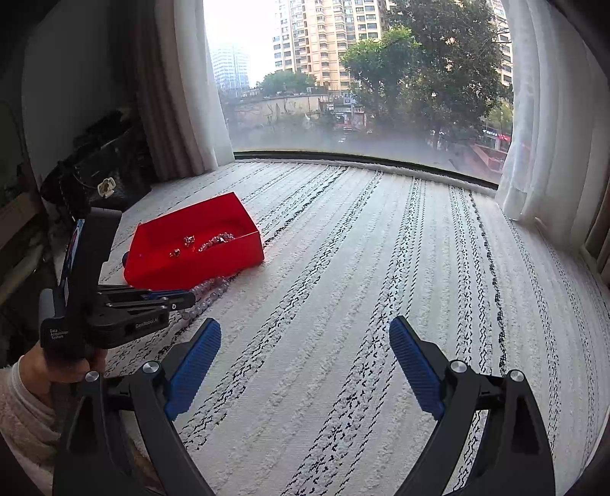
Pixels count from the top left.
**Can you tell how far pixel (356,350) is from the camera? A rough figure will do.**
22 centimetres.

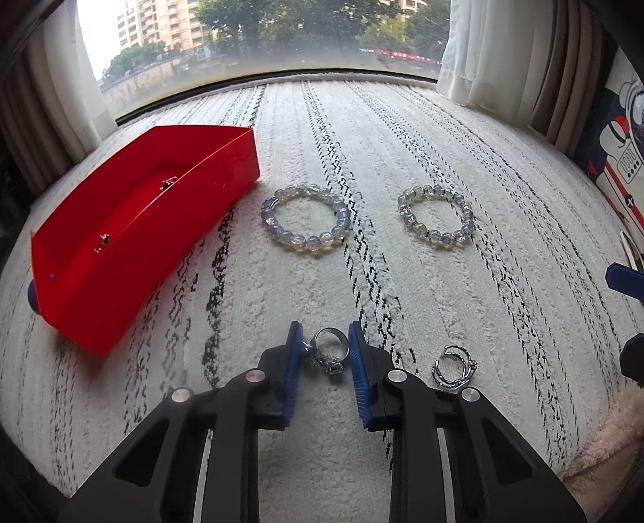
**Can you tell how far pixel (357,136) is from the camera? A rough figure will do.**
27 centimetres.

